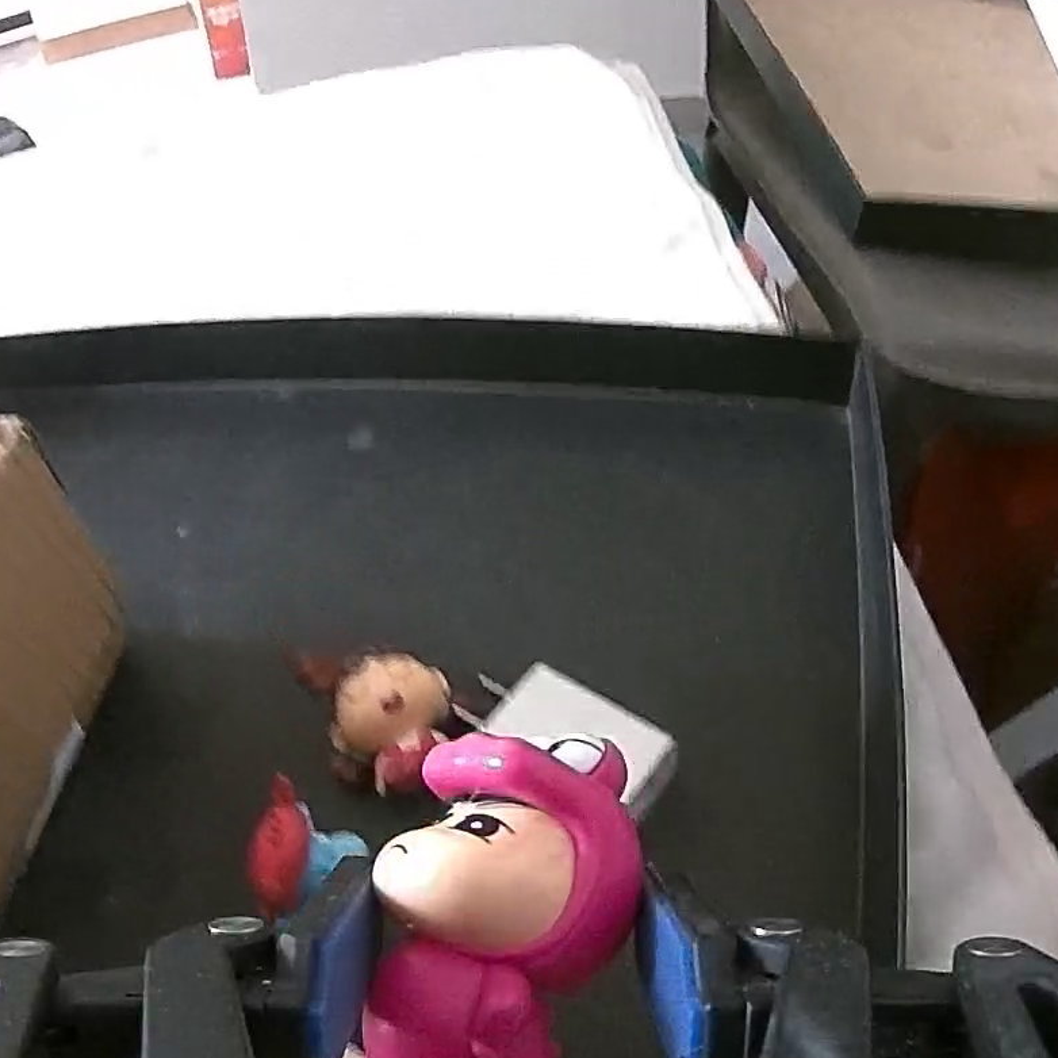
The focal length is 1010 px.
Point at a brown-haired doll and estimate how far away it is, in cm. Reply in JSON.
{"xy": [397, 708], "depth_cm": 27.0}
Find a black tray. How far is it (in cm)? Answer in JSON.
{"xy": [644, 513], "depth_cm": 34.1}
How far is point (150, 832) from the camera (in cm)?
28.2
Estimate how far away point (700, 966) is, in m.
0.098
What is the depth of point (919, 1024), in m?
0.087
